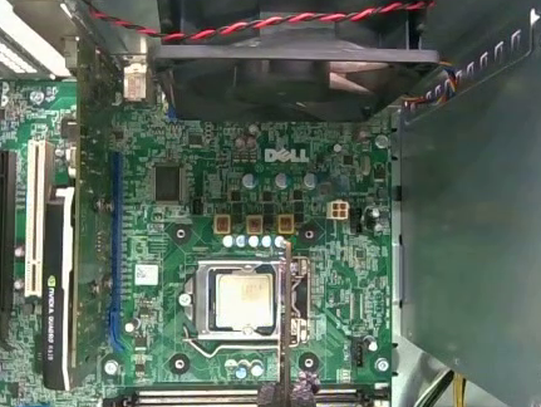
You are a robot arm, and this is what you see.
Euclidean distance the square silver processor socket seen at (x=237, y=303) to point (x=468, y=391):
16 centimeters.
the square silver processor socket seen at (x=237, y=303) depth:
28 centimeters.
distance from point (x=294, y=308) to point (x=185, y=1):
19 centimeters.
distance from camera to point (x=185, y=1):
15 centimeters.
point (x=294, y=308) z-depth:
29 centimeters.
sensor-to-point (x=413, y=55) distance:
15 centimeters.
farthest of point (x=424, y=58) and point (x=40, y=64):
Point (x=40, y=64).
